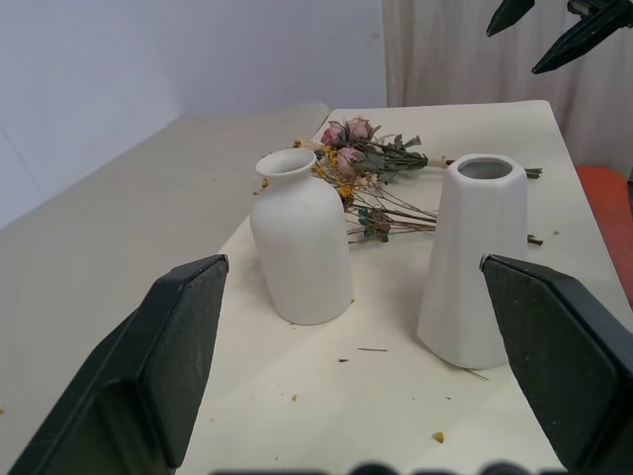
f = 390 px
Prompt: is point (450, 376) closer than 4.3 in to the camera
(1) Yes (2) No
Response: (2)

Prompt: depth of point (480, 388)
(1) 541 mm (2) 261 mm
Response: (2)

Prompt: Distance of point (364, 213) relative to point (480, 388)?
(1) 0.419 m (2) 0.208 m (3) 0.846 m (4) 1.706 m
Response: (2)

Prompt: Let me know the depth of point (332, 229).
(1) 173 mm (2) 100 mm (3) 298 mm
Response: (3)

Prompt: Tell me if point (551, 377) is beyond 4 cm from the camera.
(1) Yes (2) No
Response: (1)

